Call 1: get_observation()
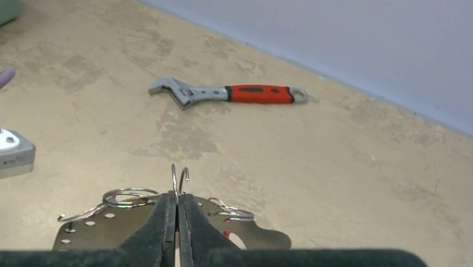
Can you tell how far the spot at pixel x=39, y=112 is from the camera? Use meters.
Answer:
0.539
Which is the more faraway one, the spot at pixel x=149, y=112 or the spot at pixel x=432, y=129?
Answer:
spot at pixel x=432, y=129
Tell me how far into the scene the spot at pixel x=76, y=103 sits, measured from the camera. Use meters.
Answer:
0.568
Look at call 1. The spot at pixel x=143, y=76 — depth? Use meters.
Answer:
0.641
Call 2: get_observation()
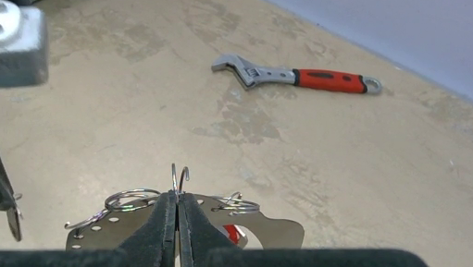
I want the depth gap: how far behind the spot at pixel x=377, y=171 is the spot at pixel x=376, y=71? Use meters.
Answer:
0.132
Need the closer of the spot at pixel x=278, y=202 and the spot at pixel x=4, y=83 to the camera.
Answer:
spot at pixel x=4, y=83
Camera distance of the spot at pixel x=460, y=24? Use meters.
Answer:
0.635
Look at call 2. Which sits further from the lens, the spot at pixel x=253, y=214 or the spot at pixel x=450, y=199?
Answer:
spot at pixel x=450, y=199
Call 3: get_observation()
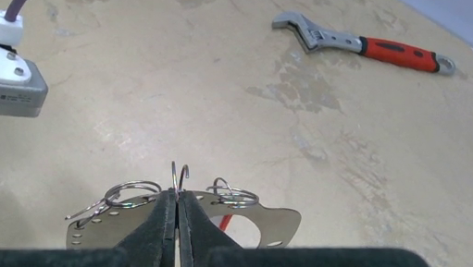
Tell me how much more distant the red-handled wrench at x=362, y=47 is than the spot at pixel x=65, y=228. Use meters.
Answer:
0.212
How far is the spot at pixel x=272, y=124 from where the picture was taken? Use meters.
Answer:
0.466
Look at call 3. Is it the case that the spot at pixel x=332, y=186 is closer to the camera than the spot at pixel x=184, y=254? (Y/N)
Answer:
N
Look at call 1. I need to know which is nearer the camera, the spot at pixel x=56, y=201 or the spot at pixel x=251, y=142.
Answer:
spot at pixel x=56, y=201
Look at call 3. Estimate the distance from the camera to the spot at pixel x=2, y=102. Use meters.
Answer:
0.233
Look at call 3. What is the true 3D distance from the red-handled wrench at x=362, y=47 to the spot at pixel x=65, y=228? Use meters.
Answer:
0.432
